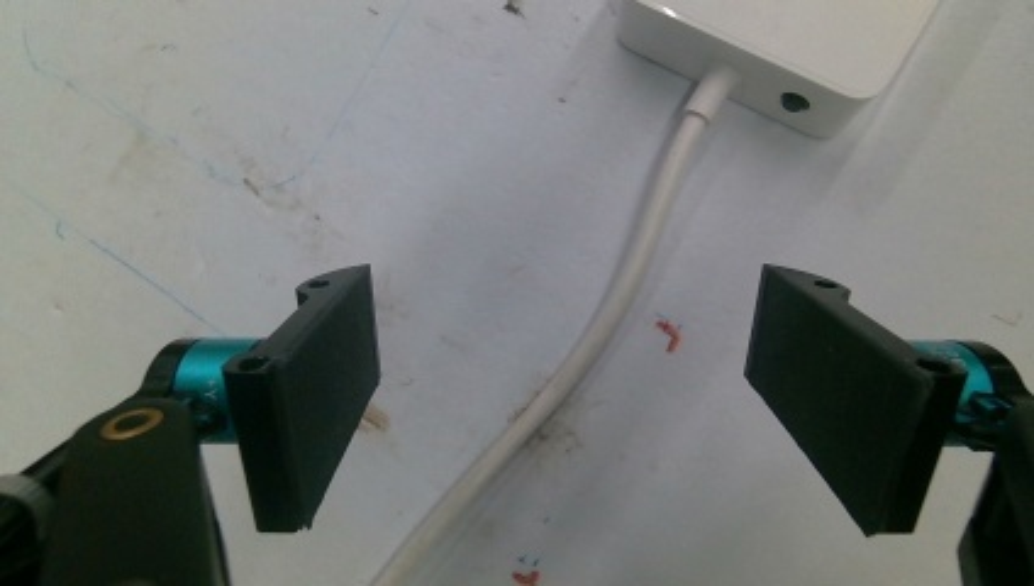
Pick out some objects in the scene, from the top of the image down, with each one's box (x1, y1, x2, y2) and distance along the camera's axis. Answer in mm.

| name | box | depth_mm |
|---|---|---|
| white power adapter | [619, 0, 936, 137] | 153 |
| white cable | [371, 66, 739, 586] | 169 |

